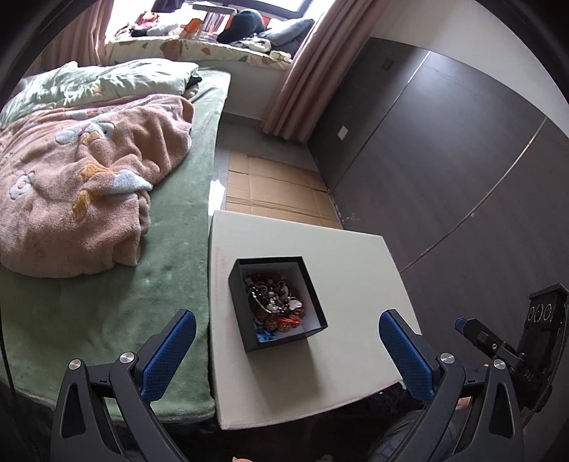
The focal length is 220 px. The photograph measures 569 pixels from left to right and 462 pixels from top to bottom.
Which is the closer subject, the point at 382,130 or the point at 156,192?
the point at 156,192

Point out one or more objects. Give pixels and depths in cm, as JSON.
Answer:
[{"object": "desk", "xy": [356, 270], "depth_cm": 44.2}, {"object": "jewelry box", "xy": [277, 307], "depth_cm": 29.1}]

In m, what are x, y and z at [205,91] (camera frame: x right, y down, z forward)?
(-0.354, -0.685, 0.735)

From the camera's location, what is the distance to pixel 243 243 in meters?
0.369

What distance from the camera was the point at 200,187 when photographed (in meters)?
0.409

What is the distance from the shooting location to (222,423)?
0.627 feet

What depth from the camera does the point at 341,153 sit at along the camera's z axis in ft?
4.359

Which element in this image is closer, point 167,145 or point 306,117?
point 167,145

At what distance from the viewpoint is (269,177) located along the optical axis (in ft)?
4.212

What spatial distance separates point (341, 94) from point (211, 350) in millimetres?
1772

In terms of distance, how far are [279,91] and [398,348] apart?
1.688 metres

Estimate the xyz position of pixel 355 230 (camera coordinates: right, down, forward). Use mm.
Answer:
(380, -92, 1155)

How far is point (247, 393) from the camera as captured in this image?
228 mm

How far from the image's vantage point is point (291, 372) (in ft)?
0.881

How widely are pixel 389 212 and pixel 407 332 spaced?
0.984 m

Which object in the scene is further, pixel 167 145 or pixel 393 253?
pixel 393 253

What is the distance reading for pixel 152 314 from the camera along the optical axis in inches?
9.34

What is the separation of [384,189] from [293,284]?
2.847 feet
